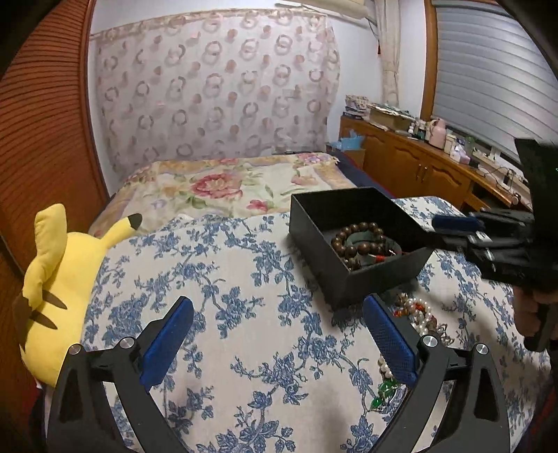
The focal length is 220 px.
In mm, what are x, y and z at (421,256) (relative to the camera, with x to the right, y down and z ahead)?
(150, 21, 188)

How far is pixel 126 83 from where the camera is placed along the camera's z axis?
44.20 inches

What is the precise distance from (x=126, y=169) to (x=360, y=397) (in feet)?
7.428

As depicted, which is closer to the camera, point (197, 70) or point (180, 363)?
point (180, 363)

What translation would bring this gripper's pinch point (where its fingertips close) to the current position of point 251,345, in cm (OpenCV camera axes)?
(-2.3, 5.6, 3.3)

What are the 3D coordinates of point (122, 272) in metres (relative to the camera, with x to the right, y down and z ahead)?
(-0.194, 0.044, 0.213)

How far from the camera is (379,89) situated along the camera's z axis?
5.494 feet

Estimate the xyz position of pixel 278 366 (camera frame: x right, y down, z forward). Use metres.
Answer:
(0.000, 0.104, 0.150)

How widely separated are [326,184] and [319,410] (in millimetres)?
1037

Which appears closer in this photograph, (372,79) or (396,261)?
(396,261)

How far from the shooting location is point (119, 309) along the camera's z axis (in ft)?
0.569

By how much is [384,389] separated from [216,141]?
2.049 m

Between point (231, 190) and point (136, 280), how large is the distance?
817mm

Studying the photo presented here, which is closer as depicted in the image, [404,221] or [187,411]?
[187,411]

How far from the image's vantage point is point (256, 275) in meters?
0.226

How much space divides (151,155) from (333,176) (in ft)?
5.308

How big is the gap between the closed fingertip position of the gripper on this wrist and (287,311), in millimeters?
71

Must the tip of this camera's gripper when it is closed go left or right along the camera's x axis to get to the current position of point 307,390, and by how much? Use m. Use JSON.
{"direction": "right", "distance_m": 0.022}

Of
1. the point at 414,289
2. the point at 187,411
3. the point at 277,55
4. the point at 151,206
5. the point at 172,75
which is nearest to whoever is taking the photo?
the point at 187,411

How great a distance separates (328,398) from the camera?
0.127 m

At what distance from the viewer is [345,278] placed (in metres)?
0.161

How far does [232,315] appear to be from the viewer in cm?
18.6

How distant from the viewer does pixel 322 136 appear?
2004 millimetres

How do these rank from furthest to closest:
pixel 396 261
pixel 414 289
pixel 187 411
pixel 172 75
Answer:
pixel 172 75
pixel 414 289
pixel 396 261
pixel 187 411

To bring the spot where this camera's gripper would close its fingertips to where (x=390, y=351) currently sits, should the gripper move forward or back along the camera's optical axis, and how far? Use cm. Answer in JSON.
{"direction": "back", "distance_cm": 5.6}

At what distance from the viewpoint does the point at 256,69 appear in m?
1.466

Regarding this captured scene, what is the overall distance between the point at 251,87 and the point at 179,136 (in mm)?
784
